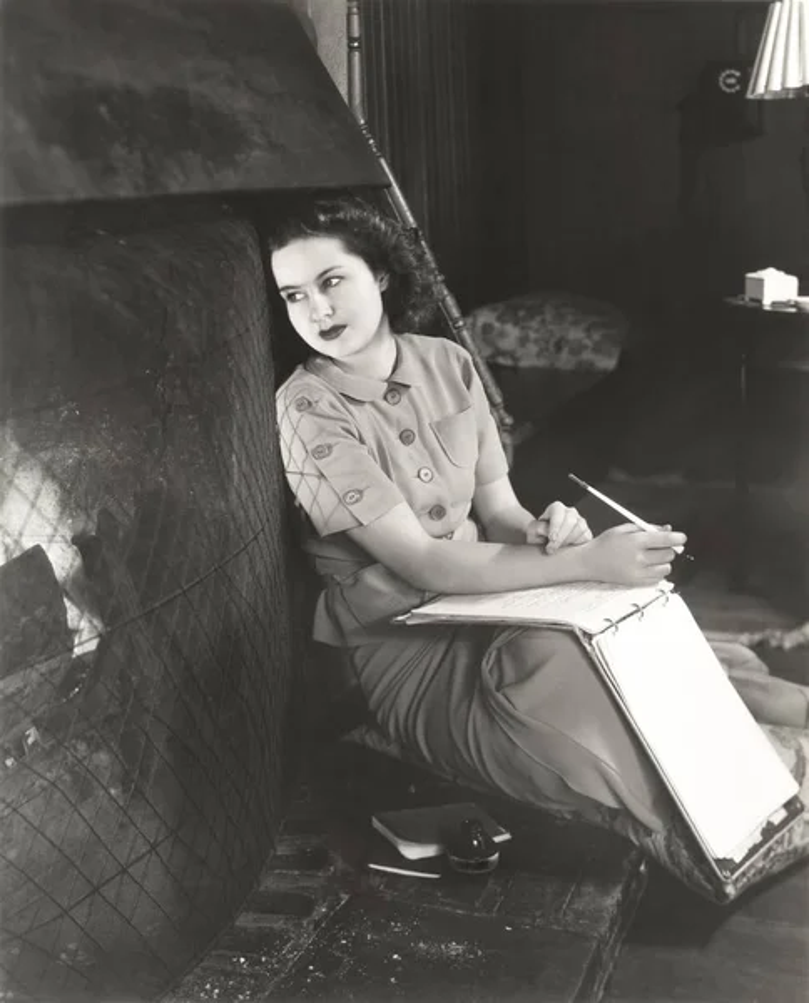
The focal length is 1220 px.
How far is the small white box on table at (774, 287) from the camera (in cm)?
336.5
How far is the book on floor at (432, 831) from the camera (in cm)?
183.9
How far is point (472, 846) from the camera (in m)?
1.765
